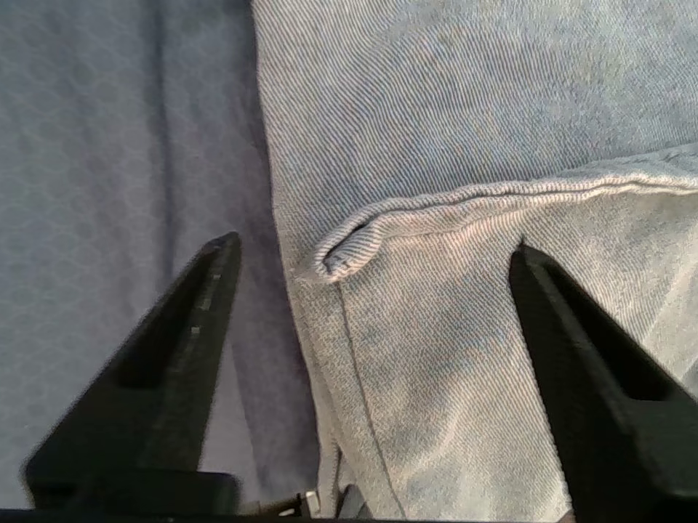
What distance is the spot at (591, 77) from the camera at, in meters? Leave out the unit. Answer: 0.169
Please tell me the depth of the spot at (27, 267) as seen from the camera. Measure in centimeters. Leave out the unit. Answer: 14.7
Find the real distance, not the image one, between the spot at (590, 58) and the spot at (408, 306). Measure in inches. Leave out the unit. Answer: 4.4
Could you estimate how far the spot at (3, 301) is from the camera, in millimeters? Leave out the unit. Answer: 146
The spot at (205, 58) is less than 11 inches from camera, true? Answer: Yes
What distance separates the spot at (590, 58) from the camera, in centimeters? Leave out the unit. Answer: 16.9
